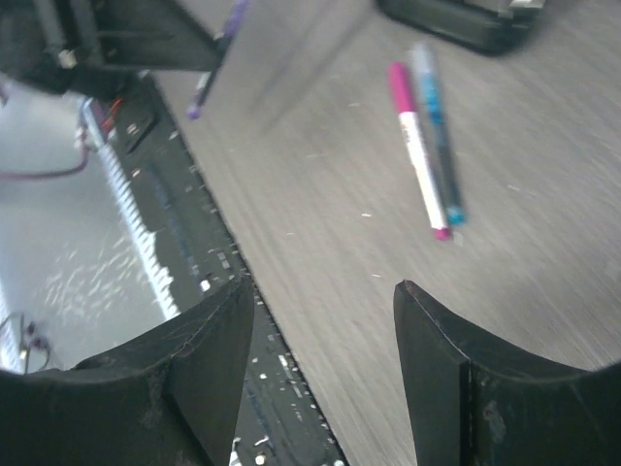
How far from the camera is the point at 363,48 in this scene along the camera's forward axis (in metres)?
0.353

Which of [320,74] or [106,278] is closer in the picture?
[320,74]

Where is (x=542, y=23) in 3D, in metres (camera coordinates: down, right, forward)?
(-0.141, 0.156, 0.274)

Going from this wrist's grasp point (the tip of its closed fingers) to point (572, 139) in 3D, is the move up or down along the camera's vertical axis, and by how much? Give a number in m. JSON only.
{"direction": "up", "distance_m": 0.080}

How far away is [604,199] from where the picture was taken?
0.808 ft

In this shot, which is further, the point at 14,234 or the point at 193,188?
the point at 14,234

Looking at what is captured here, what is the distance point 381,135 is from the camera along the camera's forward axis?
337 mm

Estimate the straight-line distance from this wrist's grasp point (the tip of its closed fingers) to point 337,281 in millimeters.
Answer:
204

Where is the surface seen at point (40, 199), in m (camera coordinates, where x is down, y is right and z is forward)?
(-0.051, -0.413, 0.659)

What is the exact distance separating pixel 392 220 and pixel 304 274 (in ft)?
0.310

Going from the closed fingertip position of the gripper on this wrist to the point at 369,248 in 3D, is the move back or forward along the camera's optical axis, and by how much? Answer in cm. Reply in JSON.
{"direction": "forward", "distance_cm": 18.7}

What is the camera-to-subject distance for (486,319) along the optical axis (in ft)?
0.921

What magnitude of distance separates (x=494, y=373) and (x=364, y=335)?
27.6 cm

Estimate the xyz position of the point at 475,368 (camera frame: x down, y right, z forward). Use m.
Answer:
(0.023, 0.028, 0.068)

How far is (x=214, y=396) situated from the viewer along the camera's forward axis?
0.100m

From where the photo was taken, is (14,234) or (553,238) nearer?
(553,238)

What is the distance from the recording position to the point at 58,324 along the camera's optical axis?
1.961 ft

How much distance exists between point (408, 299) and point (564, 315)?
0.623ft

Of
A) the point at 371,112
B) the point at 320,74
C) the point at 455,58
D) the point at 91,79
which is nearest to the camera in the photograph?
the point at 455,58

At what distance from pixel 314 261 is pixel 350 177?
79 mm

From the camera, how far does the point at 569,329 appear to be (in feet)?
0.826

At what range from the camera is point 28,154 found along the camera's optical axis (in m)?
0.694

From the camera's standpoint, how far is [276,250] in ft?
1.283

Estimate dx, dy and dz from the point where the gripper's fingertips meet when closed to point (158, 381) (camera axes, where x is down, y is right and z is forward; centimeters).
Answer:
(0.4, -2.9, -8.1)

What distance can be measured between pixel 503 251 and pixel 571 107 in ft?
0.335

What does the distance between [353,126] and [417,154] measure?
0.225 ft

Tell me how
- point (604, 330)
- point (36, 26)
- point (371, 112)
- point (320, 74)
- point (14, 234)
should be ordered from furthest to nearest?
point (14, 234) → point (36, 26) → point (320, 74) → point (371, 112) → point (604, 330)
